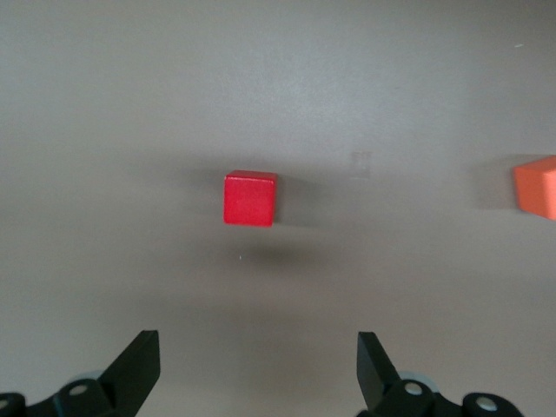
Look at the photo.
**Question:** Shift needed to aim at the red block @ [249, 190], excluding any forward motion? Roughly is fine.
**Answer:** left: 2 centimetres, then up: 7 centimetres

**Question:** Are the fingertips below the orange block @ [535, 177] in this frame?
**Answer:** yes

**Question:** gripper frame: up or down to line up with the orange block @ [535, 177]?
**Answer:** up

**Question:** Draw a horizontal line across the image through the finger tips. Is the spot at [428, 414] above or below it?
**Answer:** below

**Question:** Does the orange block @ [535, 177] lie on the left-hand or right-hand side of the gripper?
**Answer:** right

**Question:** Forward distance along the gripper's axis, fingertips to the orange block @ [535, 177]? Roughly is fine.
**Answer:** 18 centimetres

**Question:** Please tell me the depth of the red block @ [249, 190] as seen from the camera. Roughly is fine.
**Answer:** 34 centimetres

